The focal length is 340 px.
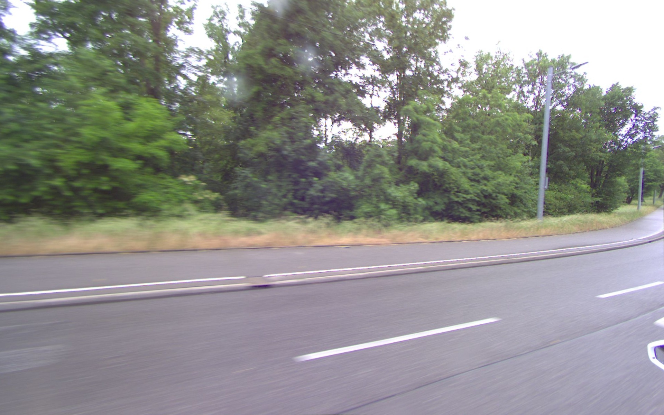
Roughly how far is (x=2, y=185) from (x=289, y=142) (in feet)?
33.7

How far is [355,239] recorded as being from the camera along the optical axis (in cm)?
1130

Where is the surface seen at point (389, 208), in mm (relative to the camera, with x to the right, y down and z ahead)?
(2308, -57, 14390)

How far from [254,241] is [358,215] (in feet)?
20.1

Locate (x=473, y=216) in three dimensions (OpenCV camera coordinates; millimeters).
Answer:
(7319, 335, 17923)

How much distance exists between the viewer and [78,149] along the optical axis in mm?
10678

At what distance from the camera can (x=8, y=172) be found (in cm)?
1006

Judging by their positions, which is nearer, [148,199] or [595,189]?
[148,199]

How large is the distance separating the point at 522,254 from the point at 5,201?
16337mm

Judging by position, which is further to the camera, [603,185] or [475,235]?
[603,185]

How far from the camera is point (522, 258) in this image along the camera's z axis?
10.6 metres

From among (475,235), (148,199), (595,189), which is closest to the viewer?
(148,199)

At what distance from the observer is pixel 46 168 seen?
1018cm

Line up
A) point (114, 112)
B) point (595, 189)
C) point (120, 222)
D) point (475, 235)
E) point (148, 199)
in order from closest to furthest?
point (120, 222), point (114, 112), point (148, 199), point (475, 235), point (595, 189)

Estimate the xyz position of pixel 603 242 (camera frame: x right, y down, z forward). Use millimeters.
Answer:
(11641, 1356, 14753)

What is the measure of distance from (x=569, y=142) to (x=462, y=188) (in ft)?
74.3

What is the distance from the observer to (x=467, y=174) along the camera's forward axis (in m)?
18.9

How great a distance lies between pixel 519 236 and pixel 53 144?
59.2 feet

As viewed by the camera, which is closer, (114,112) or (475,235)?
(114,112)

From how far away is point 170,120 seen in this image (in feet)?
45.6

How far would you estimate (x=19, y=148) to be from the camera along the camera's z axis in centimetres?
957

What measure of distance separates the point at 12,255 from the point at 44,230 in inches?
80.0

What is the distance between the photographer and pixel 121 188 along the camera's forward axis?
13.5 metres
